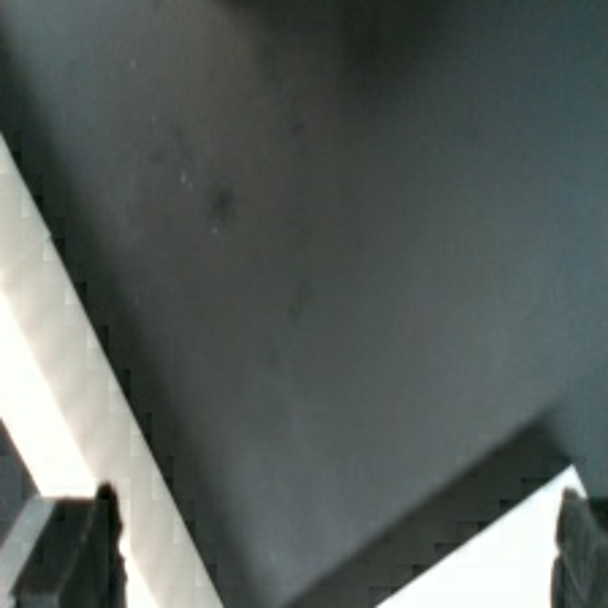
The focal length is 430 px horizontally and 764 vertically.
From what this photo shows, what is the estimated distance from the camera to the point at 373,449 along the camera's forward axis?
0.573 feet

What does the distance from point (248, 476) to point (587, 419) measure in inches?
5.29

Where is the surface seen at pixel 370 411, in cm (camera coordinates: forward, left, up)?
(17.1, -2.5, -2.5)

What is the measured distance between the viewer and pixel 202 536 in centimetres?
19.1

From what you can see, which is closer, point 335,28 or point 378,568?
point 335,28

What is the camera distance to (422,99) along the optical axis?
146 mm

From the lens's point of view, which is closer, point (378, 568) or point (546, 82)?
point (546, 82)

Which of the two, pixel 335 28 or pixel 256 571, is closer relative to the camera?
pixel 335 28

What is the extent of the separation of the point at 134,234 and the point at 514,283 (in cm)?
14.2

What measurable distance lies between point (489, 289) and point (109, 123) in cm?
14.3

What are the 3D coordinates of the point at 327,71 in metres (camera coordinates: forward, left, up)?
(0.146, -0.006, 0.044)

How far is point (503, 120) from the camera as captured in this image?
0.145 metres

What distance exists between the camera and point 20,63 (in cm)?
15.6

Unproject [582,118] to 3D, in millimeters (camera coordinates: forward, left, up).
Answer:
(142, -91, 34)

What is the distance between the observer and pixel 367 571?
0.187 m

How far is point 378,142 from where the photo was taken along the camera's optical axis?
150mm

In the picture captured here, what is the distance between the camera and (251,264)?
0.163 m

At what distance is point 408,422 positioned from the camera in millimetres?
171

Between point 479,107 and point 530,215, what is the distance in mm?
29

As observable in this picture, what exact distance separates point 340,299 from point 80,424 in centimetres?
10.2

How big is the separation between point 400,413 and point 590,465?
0.074m
